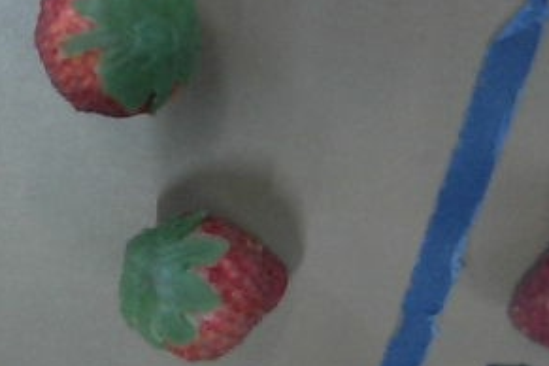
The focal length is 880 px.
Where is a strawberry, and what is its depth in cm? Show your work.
Position in the image: (202, 280)
Opposite edges: (140, 234), (249, 331)
Apparent size = √((249 - 140)² + (331 - 234)²) = 146 px
True size ≈ 3.0 cm
Depth = focal length × true size / apparent size = 880 × 3.0 / 146 = 18.1 cm
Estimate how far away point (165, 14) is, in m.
0.161
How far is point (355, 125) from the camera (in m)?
0.189
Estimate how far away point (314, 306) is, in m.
0.210
